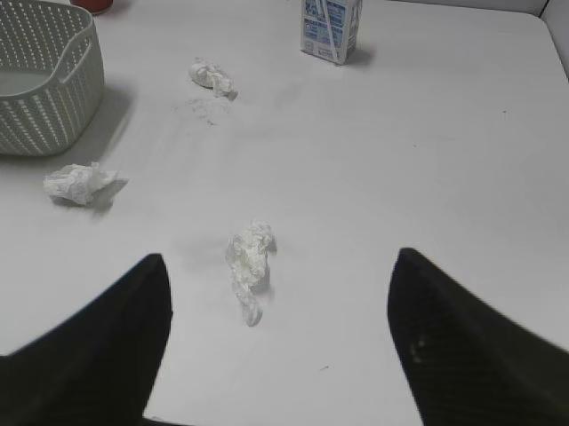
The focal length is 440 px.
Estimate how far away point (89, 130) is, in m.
0.458
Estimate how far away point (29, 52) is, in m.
0.481
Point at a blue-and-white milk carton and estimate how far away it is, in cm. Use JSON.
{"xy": [330, 28], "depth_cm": 50.4}
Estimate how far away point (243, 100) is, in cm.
49.0
